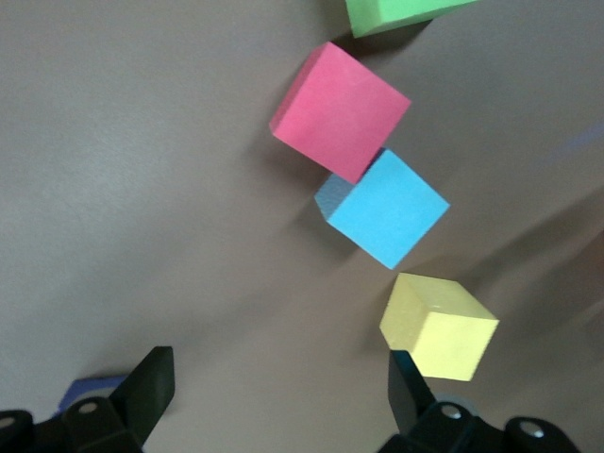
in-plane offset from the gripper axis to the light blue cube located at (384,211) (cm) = right 6.2; up 6.8
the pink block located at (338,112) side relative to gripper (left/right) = right
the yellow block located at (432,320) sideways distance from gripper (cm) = right 10.5
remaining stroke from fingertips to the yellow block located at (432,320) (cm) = 10.7
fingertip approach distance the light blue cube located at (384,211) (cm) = 8.1
